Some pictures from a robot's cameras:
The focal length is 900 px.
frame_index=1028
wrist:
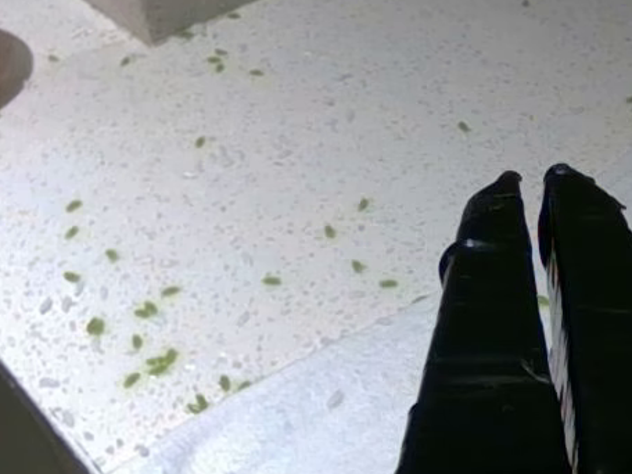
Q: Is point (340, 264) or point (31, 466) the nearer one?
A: point (340, 264)
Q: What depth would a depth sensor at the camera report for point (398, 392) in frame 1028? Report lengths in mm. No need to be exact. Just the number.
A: 363
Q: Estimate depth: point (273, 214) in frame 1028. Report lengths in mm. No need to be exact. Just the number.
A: 456
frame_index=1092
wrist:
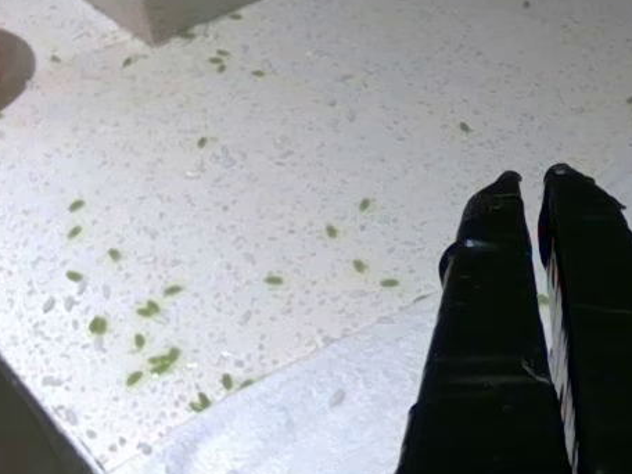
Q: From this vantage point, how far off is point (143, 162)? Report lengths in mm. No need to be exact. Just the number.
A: 497
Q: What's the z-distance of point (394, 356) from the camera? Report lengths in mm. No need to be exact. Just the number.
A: 377
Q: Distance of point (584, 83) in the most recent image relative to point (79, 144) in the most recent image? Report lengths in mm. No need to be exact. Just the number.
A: 287
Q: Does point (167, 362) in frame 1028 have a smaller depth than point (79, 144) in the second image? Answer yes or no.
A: Yes
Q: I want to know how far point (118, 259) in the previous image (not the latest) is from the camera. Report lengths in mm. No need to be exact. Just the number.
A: 445
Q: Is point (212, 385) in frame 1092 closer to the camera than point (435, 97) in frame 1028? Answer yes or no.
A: Yes
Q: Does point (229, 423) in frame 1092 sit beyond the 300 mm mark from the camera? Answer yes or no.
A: Yes
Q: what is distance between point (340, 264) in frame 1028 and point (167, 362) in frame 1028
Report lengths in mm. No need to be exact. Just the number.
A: 89
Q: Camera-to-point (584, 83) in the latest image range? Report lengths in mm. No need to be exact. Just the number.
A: 516
